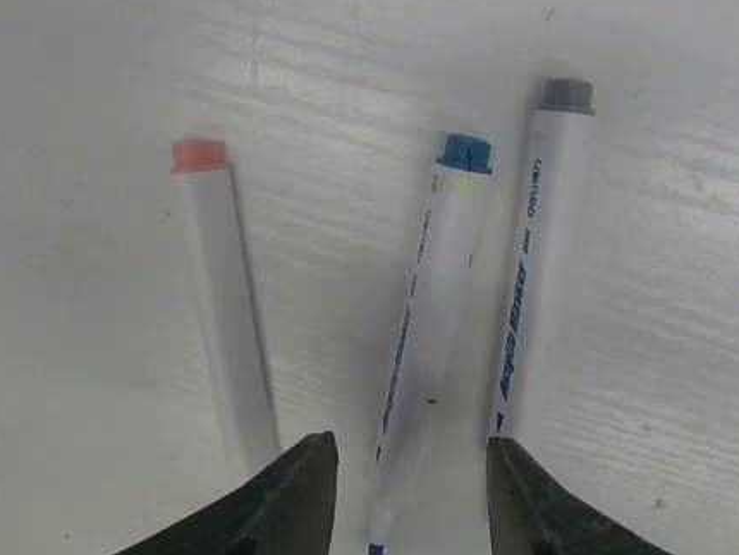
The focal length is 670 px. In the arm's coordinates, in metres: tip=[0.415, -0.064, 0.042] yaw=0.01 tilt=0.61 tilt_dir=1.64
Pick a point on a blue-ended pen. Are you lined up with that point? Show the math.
Blue-ended pen: at (428, 330)
Where the gripper would land, going straight down: (416, 413)
Gap right in the picture ≈ 0.003 m
Gap up in the picture ≈ 0.022 m
Picture right, in the arm's axes = (cos(yaw), sin(yaw)) = (cos(0.01), sin(0.01)) = (1.000, 0.010)
Picture up, in the arm's axes = (-sin(yaw), cos(yaw)) = (-0.010, 1.000)
Move = gap right × picture right + gap up × picture up = 0.003 × (1.000, 0.010) + 0.022 × (-0.010, 1.000) = (0.003, 0.022) m
New position = tip + move = (0.415, -0.064) + (0.003, 0.022) = (0.418, -0.042) m
Distance to move = √(0.003² + 0.022²) = 0.022 m
Lined up (within 0.02 m)? 0.022 ≥ 0.02, so no
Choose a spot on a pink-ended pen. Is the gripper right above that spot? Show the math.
Pink-ended pen: at (219, 296)
Where the gripper would land, going straight down: (416, 413)
Gap right in the picture ≈ -0.047 m
Gap up in the picture ≈ 0.031 m
Picture right, in the arm's axes = (cos(yaw), sin(yaw)) = (cos(0.01), sin(0.01)) = (1.000, 0.010)
Picture up, in the arm's axes = (-sin(yaw), cos(yaw)) = (-0.010, 1.000)
Move = gap right × picture right + gap up × picture up = -0.047 × (1.000, 0.010) + 0.031 × (-0.010, 1.000) = (-0.047, 0.031) m
New position = tip + move = (0.415, -0.064) + (-0.047, 0.031) = (0.368, -0.033) m
Distance to move = √((-0.047)² + 0.031²) = 0.056 m
Lined up (within 0.02 m)? 0.056 ≥ 0.02, so no
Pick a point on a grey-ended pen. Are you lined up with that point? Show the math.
Grey-ended pen: at (535, 280)
Where the gripper would land, going straight down: (416, 413)
Gap right in the picture ≈ 0.028 m
Gap up in the picture ≈ 0.035 m
Picture right, in the arm's axes = (cos(yaw), sin(yaw)) = (cos(0.01), sin(0.01)) = (1.000, 0.010)
Picture up, in the arm's axes = (-sin(yaw), cos(yaw)) = (-0.010, 1.000)
Move = gap right × picture right + gap up × picture up = 0.028 × (1.000, 0.010) + 0.035 × (-0.010, 1.000) = (0.028, 0.035) m
New position = tip + move = (0.415, -0.064) + (0.028, 0.035) = (0.443, -0.029) m
Distance to move = √(0.028² + 0.035²) = 0.045 m
Lined up (within 0.02 m)? 0.045 ≥ 0.02, so no
